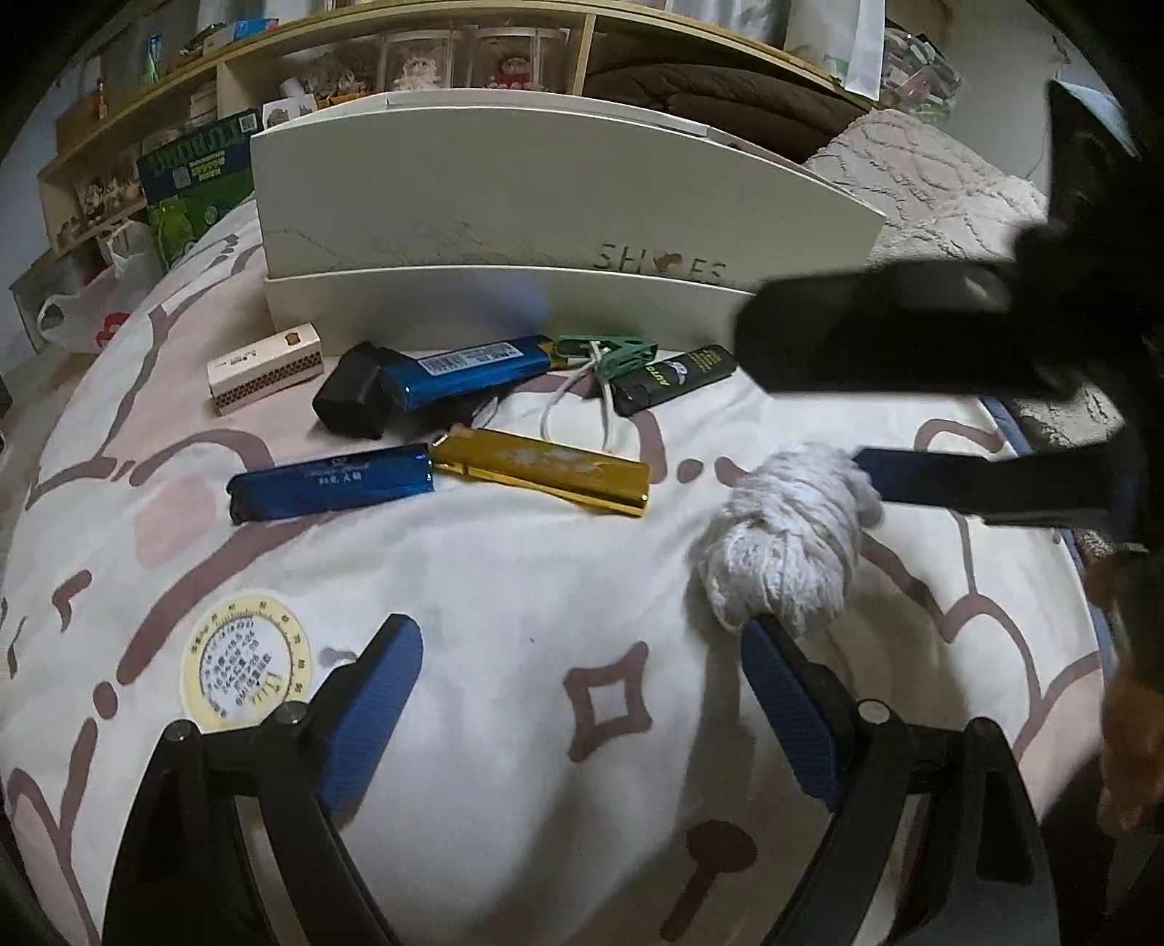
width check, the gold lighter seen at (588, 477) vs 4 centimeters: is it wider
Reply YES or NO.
NO.
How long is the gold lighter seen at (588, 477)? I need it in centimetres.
7.7 centimeters.
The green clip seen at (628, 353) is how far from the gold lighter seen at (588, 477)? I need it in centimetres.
7.2 centimeters.
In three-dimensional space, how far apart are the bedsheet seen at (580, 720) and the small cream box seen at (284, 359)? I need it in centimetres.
18.1 centimeters.
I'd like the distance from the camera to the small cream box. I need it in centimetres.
15.7 centimeters.
